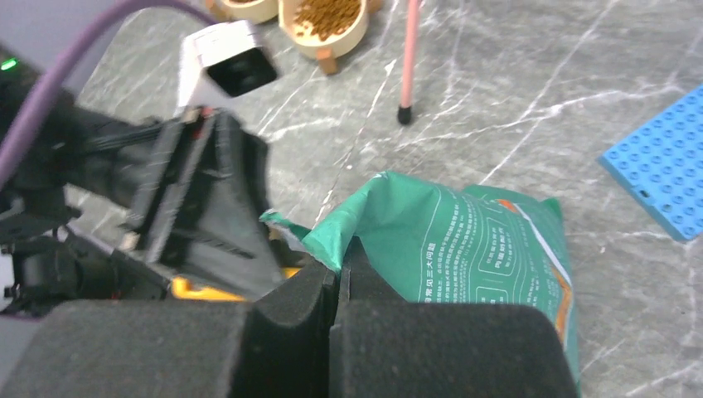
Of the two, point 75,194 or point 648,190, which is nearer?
point 648,190

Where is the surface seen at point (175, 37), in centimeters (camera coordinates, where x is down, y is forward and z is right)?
(-27.7, 62.0, -31.7)

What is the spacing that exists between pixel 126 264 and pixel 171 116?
0.240m

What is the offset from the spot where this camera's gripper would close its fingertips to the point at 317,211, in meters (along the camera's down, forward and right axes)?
(0.002, 0.351, -0.050)

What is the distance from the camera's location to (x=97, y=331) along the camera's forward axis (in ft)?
0.104

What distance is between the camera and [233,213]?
0.707 feet

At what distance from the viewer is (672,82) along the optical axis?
451 millimetres

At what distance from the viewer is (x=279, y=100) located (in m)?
0.551

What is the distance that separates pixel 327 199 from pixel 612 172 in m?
0.360

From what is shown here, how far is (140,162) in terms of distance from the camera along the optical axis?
22.3 centimetres

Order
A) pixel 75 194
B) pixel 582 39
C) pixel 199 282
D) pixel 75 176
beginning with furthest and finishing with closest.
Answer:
pixel 75 194, pixel 582 39, pixel 75 176, pixel 199 282

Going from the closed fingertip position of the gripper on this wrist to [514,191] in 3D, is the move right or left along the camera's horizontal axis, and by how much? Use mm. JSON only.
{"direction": "right", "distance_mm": 191}

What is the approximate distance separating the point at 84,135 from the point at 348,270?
0.219 meters

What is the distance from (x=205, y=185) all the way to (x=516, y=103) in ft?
1.387

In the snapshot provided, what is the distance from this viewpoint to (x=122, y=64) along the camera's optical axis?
0.629m

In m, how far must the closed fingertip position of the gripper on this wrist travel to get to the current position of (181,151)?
0.130

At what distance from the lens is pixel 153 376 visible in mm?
29

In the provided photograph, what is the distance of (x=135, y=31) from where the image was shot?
25.22 inches

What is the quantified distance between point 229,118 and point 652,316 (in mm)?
482

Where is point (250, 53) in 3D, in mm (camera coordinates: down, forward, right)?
(-90, 224, -67)

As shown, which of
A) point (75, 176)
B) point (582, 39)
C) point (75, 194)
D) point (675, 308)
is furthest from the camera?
point (75, 194)

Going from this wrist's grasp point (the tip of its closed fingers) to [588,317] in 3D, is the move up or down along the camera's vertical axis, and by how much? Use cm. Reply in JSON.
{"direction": "down", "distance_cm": 11.9}

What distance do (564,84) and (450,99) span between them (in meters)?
0.150

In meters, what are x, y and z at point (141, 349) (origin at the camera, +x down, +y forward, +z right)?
(0.013, 0.031, -0.019)

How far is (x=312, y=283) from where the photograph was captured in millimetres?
91

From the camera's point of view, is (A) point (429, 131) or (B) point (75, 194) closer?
(A) point (429, 131)

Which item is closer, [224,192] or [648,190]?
[224,192]
